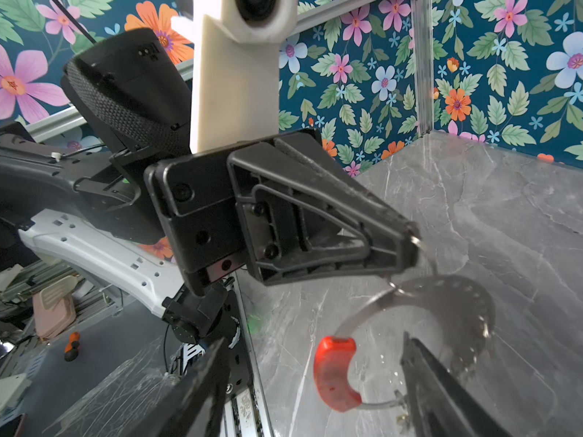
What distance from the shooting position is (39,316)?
0.702m

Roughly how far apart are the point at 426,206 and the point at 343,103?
364 millimetres

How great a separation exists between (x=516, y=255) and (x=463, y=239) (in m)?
0.079

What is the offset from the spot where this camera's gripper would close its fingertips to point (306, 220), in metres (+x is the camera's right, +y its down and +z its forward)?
(0.000, -0.047, 0.026)

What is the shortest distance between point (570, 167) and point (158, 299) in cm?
79.3

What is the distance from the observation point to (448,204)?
50.2 cm

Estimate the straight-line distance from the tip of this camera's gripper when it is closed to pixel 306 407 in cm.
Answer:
31.8

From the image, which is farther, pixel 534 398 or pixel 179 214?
pixel 534 398

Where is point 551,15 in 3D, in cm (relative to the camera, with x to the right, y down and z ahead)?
(48.3, -35.7, 39.8)

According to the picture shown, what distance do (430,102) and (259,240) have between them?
0.851m

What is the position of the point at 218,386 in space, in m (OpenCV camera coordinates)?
(-0.025, 0.056, 0.092)

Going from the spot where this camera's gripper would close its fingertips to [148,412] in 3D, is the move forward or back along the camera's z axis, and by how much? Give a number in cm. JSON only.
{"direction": "back", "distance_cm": 2.0}

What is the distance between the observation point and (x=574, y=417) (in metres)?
0.234

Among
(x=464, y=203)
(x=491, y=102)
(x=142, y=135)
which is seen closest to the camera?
(x=142, y=135)

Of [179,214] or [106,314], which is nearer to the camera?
[179,214]

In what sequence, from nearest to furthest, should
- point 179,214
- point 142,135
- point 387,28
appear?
point 179,214 < point 142,135 < point 387,28

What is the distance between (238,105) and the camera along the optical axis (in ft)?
0.386

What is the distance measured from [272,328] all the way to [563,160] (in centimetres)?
69.9

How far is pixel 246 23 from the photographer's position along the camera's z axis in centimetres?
9.8

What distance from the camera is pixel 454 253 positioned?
1.367 ft

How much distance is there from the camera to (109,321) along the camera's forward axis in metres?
0.634

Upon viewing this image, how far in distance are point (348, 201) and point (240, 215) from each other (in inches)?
2.08

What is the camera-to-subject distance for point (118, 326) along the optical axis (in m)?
0.610

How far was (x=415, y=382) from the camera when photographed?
79 millimetres

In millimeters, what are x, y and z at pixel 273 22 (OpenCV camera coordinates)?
(-7, -78, 102)

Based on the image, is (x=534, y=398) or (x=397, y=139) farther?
(x=397, y=139)

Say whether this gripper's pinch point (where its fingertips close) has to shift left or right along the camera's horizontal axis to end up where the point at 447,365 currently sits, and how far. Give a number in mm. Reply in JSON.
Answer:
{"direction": "right", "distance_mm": 196}
